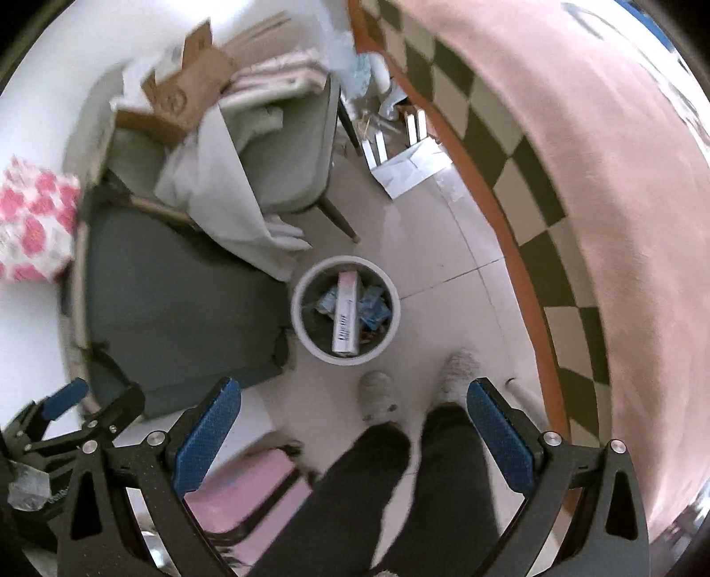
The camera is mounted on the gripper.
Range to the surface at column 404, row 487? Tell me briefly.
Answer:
Close to 849 millimeters.
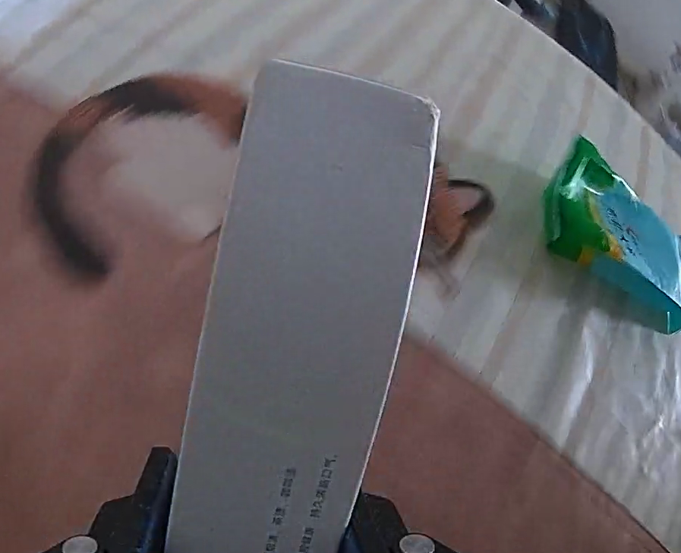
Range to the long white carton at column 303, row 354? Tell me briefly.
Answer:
Close to 81 millimeters.
